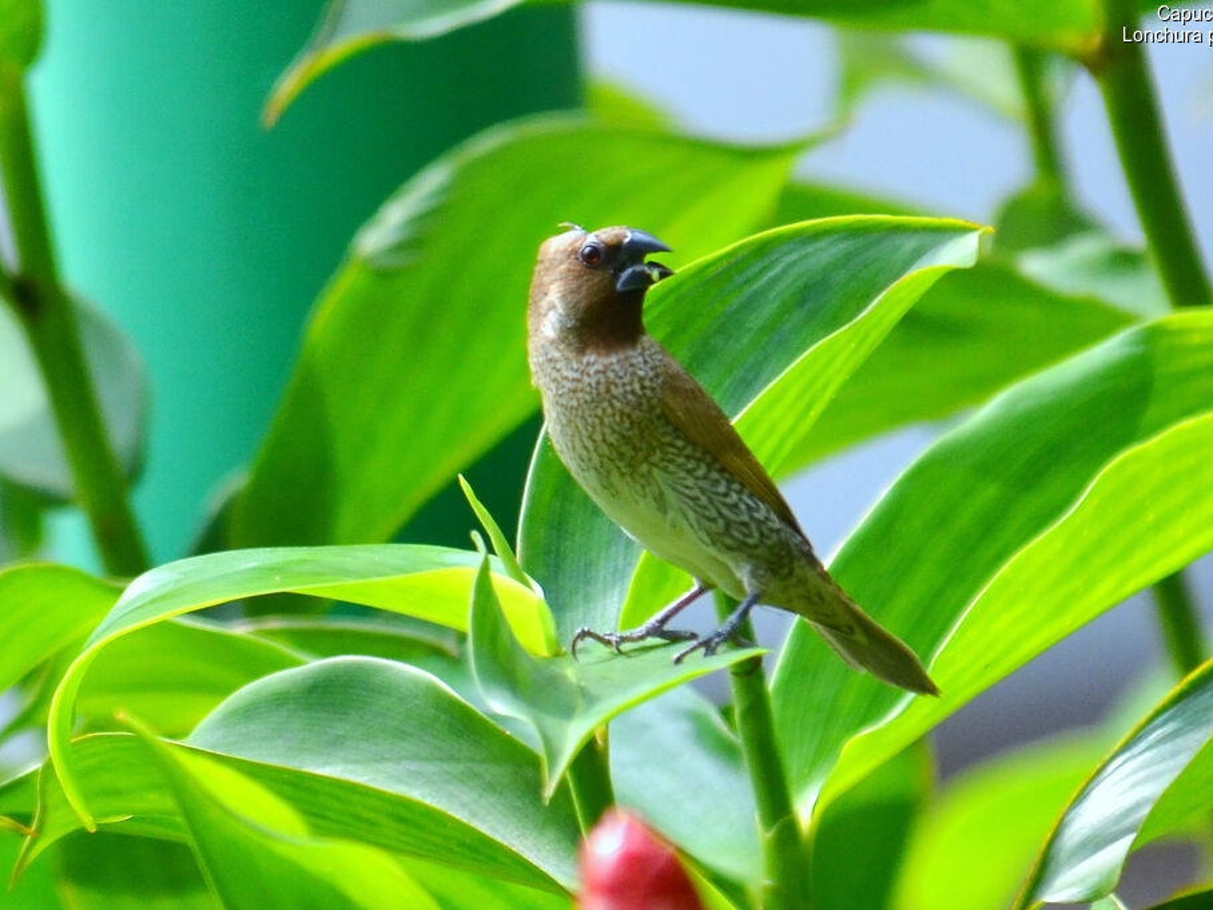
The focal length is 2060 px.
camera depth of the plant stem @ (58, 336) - 48.7 cm
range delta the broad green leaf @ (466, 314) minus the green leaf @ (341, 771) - 15.8 cm
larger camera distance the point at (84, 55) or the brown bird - the point at (84, 55)
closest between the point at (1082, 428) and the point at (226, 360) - the point at (1082, 428)
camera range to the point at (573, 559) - 35.7 cm
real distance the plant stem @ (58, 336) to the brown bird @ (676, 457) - 21.1 cm
